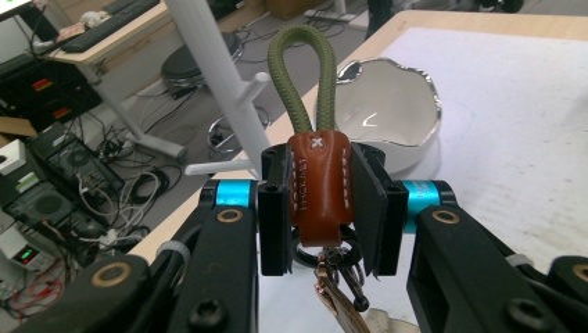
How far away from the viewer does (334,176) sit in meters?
0.10

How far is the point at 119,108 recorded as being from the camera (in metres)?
1.57

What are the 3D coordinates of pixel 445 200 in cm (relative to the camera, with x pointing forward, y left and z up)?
(8.1, -4.1, -0.9)

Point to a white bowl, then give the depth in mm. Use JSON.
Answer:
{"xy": [387, 110], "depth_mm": 364}

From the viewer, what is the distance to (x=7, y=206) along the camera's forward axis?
1.07 m

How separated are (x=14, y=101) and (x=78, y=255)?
5.023 feet

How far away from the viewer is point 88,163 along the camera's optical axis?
1.37 m

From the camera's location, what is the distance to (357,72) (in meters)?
0.32

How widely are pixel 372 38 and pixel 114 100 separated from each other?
1.43 metres

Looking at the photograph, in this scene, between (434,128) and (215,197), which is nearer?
(215,197)

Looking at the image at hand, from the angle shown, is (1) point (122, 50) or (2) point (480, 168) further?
(1) point (122, 50)

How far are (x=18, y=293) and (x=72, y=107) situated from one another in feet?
4.91

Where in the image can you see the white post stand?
(214, 77)

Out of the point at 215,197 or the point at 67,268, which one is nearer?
the point at 215,197

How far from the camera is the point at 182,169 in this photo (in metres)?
1.48

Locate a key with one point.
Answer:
(336, 297)

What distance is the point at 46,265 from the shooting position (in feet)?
3.98

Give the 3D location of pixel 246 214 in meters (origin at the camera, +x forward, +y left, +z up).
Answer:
(0.074, 0.012, -0.012)

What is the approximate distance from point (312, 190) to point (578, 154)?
36.5 cm

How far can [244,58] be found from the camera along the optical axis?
6.876 ft
